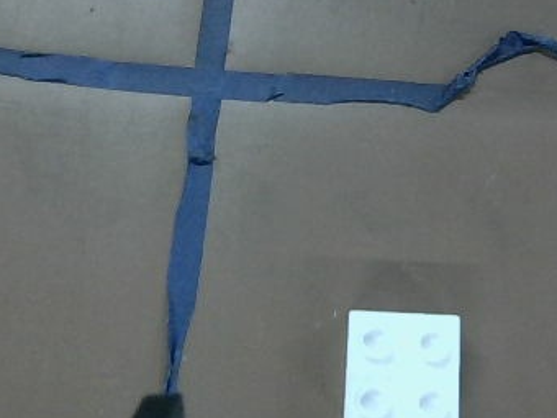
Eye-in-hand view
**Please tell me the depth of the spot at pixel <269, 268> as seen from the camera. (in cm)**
That's 24.4 cm.

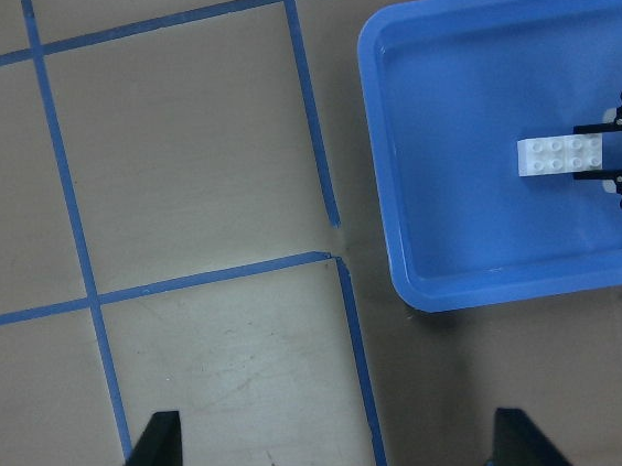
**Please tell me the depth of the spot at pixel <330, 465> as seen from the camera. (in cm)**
That's 49.3 cm.

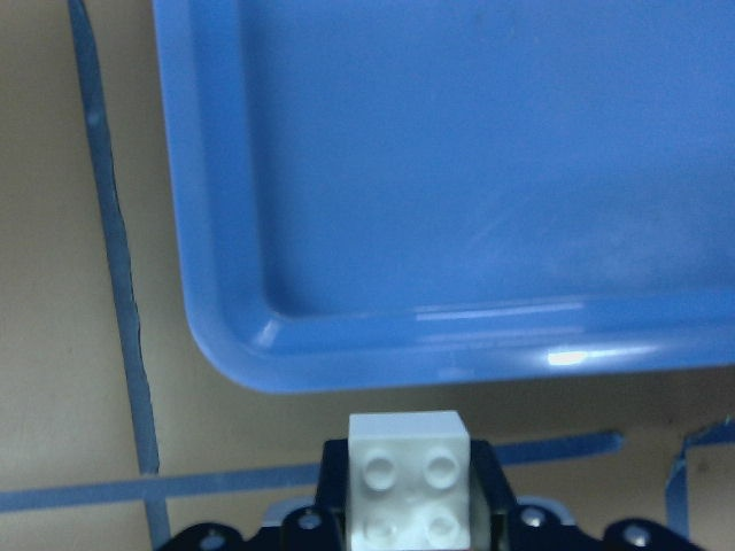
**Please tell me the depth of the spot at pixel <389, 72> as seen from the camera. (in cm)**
That's 22.5 cm.

